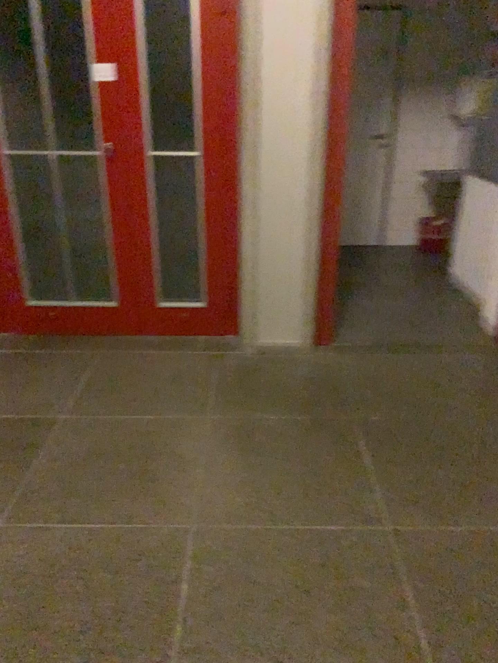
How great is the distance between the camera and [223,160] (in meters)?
2.96

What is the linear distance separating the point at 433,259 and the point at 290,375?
2.53 meters

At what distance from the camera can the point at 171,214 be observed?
123 inches

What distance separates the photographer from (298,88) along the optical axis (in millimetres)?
2633

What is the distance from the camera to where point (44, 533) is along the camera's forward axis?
1.85 metres

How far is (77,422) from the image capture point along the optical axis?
2469mm

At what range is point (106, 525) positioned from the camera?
188cm

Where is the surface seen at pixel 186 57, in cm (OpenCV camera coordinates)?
(-31, -137, 281)

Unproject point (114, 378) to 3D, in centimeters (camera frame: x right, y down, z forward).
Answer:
(-69, 28, 285)

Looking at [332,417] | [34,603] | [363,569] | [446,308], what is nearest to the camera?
[34,603]

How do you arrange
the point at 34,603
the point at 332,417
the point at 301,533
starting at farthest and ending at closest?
1. the point at 332,417
2. the point at 301,533
3. the point at 34,603

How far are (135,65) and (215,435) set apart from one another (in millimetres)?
1914

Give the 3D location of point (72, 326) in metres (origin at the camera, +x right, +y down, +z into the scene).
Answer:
(-1.06, 0.01, 3.34)

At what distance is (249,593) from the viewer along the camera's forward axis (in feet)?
5.36

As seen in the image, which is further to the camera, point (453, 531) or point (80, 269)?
point (80, 269)

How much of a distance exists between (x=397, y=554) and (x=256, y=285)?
1626 millimetres

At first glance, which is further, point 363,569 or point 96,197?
point 96,197

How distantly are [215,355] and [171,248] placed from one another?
677 mm

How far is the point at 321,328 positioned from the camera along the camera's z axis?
10.6ft

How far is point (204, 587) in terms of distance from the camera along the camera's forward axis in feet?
5.42

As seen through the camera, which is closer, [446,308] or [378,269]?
[446,308]

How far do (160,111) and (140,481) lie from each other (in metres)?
1.93

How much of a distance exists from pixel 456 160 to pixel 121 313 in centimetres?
284
